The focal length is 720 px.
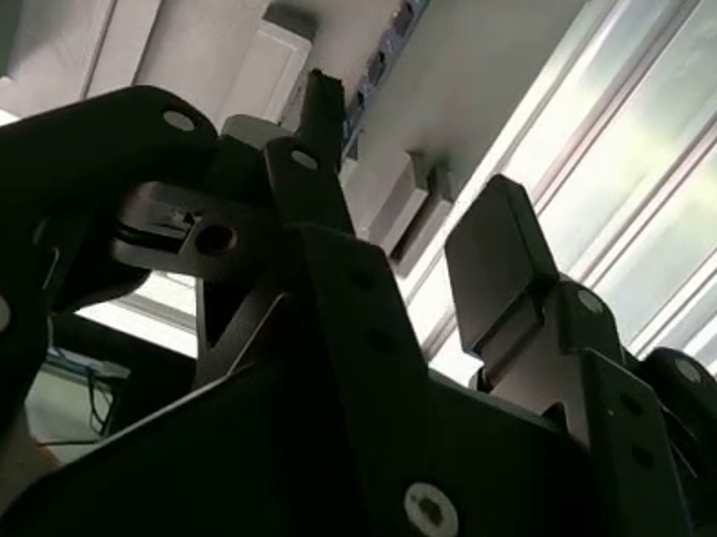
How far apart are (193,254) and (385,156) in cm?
15.4

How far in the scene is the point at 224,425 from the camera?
0.243 feet

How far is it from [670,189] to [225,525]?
244 millimetres

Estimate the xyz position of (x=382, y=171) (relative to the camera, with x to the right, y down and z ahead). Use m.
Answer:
(0.008, -0.035, 0.255)

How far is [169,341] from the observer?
313mm

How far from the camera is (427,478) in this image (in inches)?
2.82

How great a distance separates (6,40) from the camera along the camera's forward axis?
222 millimetres

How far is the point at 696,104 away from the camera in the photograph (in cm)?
24.6

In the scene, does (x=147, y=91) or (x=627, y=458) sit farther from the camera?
(x=147, y=91)

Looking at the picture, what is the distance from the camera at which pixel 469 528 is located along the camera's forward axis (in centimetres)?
6.9

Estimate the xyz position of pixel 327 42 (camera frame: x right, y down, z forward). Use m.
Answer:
(-0.010, -0.073, 0.228)

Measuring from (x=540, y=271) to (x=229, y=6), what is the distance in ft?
0.47

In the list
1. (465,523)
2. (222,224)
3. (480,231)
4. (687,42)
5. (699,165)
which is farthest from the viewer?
(699,165)

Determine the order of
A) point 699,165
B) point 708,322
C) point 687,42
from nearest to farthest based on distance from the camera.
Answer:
1. point 687,42
2. point 699,165
3. point 708,322

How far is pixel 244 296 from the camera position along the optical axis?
11.0 centimetres

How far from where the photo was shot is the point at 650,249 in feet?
0.93

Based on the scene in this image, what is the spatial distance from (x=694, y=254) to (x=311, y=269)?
9.40 inches

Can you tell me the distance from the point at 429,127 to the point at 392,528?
0.20 m

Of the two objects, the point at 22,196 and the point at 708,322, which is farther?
the point at 708,322

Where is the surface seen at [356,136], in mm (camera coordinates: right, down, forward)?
(-1, -45, 244)

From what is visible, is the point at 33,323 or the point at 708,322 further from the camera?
the point at 708,322

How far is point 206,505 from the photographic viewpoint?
0.218 feet

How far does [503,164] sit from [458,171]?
18mm
